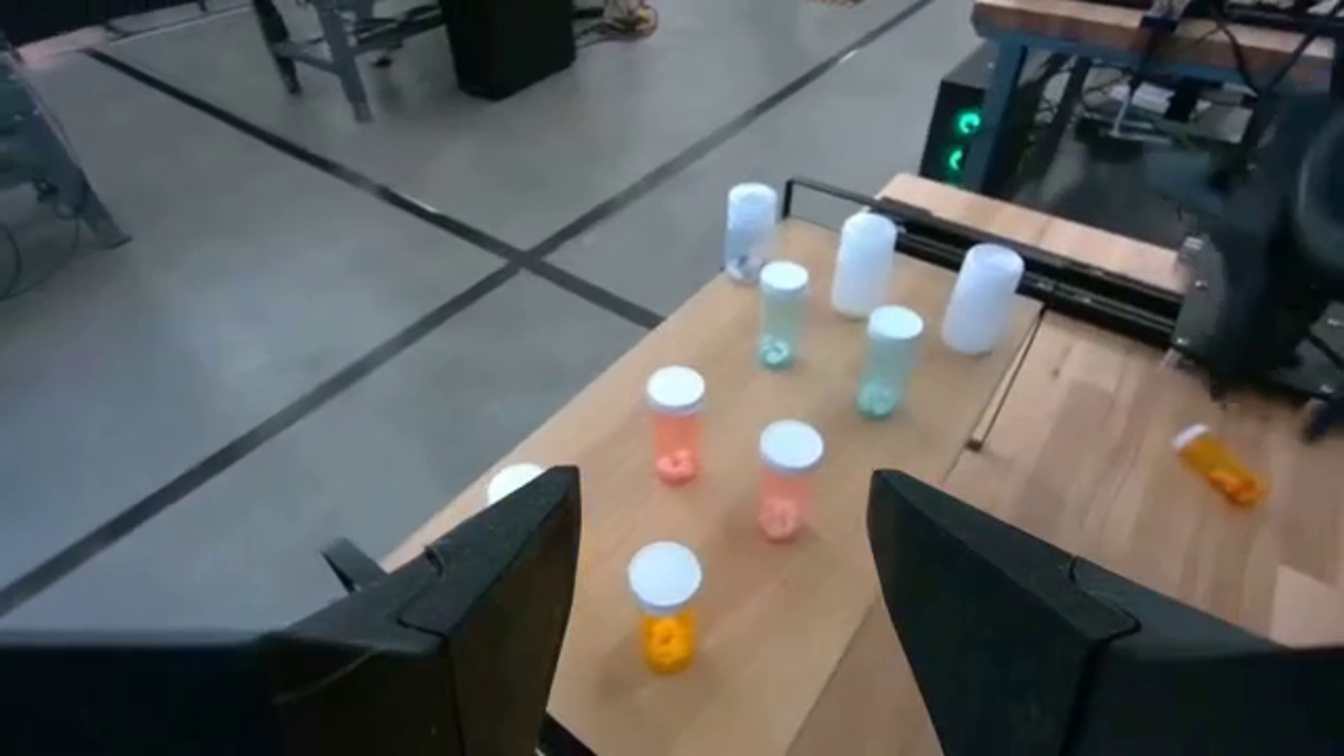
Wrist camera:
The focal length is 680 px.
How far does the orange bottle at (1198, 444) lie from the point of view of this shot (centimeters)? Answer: around 52.9 centimeters
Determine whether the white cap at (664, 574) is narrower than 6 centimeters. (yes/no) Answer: yes
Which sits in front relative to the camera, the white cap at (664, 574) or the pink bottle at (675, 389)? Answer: the white cap
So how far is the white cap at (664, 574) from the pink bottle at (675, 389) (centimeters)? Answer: around 9.7 centimeters
